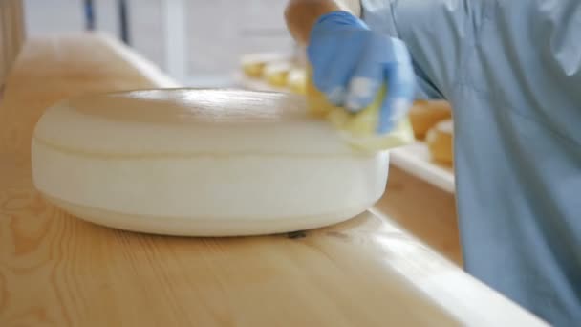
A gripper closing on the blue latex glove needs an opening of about 84 mm.
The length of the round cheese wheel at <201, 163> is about 349 mm.
